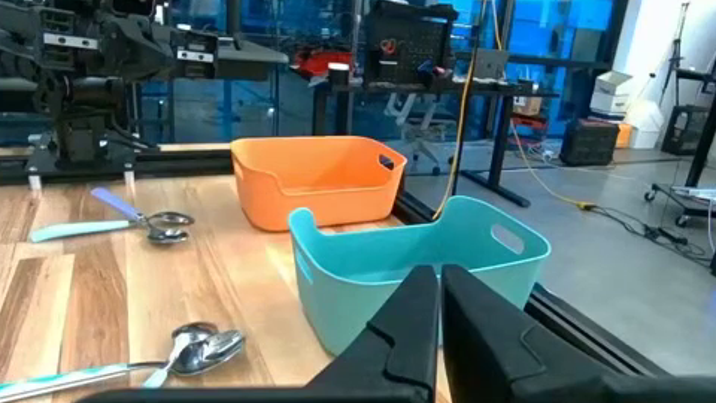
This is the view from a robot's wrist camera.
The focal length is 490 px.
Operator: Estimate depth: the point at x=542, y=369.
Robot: 6.0 cm.
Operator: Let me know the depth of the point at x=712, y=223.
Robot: 296.4 cm.
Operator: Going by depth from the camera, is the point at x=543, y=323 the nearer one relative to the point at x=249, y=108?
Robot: Yes.
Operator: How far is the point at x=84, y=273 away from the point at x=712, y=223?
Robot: 357.9 cm.
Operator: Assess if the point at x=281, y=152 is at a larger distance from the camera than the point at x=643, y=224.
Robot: No.
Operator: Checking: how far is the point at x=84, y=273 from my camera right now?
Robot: 45.9 cm.
